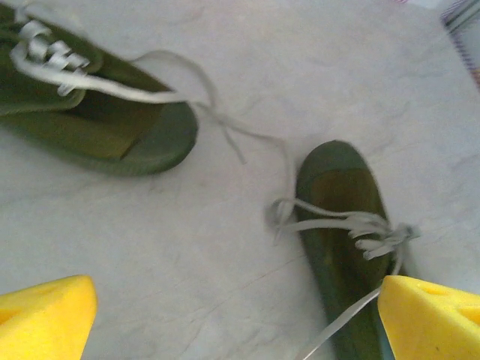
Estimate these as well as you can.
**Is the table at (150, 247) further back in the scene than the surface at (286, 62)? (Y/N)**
N

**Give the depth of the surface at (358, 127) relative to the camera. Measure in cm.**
The depth is 40.2 cm.

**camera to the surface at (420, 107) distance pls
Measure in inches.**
The surface at (420, 107) sits about 18.9 in away.

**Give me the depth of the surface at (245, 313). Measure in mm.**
Around 255 mm.

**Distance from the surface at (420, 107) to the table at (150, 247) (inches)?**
About 18.7 in apart.

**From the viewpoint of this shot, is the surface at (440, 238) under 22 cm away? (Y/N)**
N

